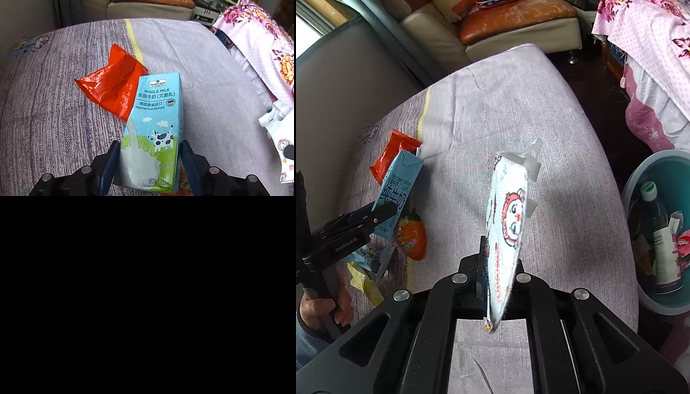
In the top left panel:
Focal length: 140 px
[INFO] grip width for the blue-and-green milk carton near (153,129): 1.8 in
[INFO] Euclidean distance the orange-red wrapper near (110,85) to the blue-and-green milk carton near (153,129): 3.0 in
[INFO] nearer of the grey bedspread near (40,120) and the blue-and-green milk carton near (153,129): The blue-and-green milk carton
